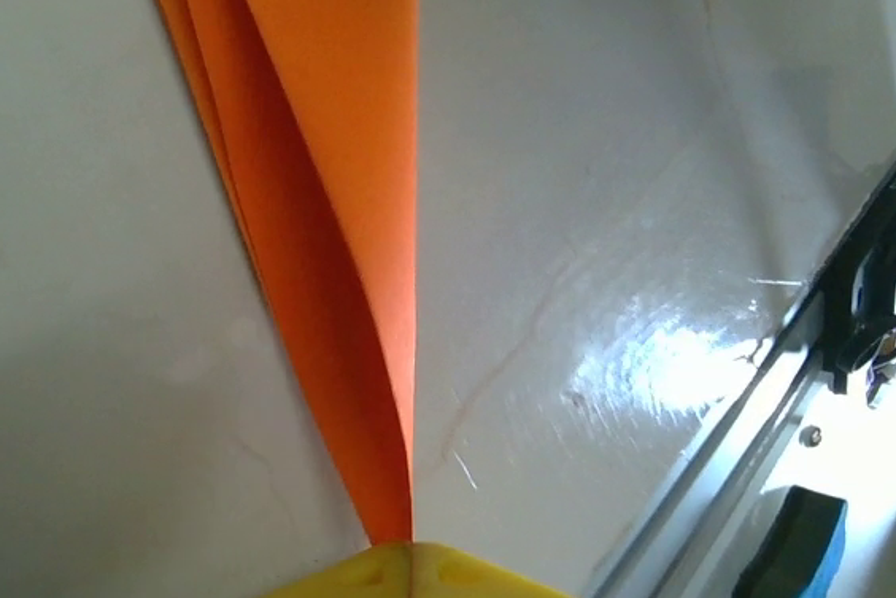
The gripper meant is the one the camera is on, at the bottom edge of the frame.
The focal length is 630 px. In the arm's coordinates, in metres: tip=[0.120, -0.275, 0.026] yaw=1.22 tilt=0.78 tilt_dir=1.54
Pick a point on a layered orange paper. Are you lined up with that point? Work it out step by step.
Layered orange paper: pixel (296, 53)
Where the gripper would land if lowered straight down: (351, 538)
Gap right in the image ≈ -0.011 m
Gap up in the image ≈ 0.073 m
Image right, in the arm's axes = (cos(yaw), sin(yaw)) = (cos(1.22), sin(1.22)) = (0.344, 0.939)
Image up, in the arm's axes = (-sin(yaw), cos(yaw)) = (-0.939, 0.344)
Move = gap right × image right + gap up × image up = -0.011 × (0.344, 0.939) + 0.073 × (-0.939, 0.344) = (-0.072, 0.015) m
Target = tip + move = (0.120, -0.275) + (-0.072, 0.015) = (0.048, -0.260) m
Length of the move = √((-0.072)² + 0.015²) = 0.074 m
Lined up (within 0.02 m)? 0.074 ≥ 0.02, so no
